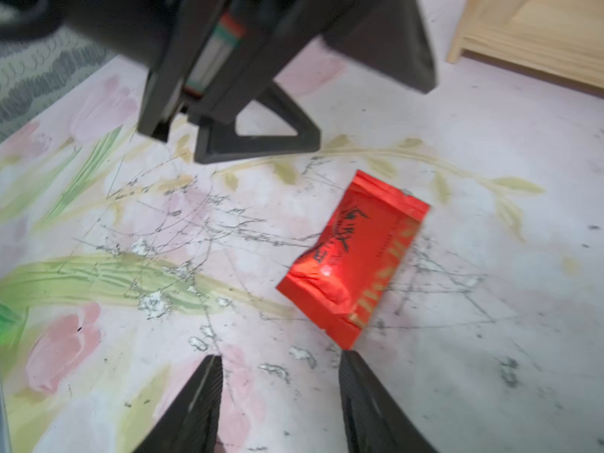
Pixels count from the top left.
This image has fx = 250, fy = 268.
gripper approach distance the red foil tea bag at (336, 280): 6.2cm
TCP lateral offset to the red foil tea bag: 3.4cm to the right
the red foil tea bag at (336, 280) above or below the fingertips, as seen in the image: above
